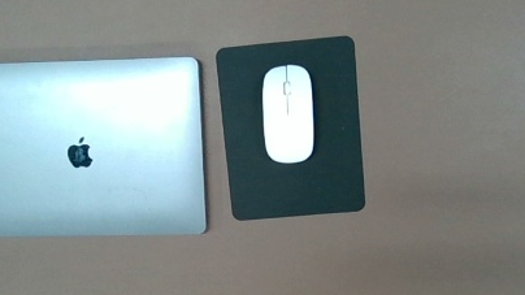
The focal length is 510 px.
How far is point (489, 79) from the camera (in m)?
0.591
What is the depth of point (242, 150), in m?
0.610
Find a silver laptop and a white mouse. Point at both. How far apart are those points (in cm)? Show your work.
Silver laptop: pixel (76, 146), depth ≈ 61.0 cm
White mouse: pixel (287, 83), depth ≈ 58.3 cm
Difference in the image plane ≈ 26.6 cm
Depth difference = 61.0 − 58.3 = 2.7 cm
Total distance = √(difference in the image plane² + depth difference²) = √(26.6² + 2.7²) = 26.7 cm
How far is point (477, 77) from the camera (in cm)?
59.1
